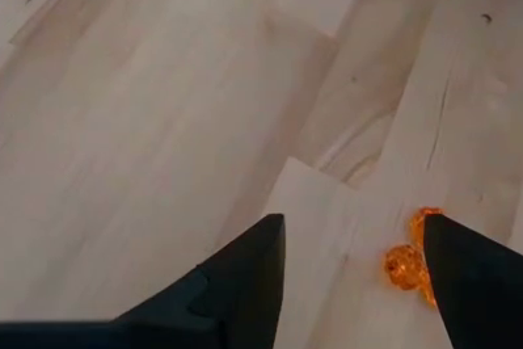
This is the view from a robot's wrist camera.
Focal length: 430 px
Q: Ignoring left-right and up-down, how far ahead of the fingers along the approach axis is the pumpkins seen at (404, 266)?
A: 9.3cm
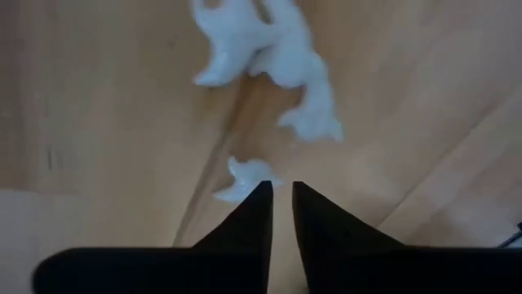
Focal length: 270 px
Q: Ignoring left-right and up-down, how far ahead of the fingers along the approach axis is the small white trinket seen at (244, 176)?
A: 1.5cm
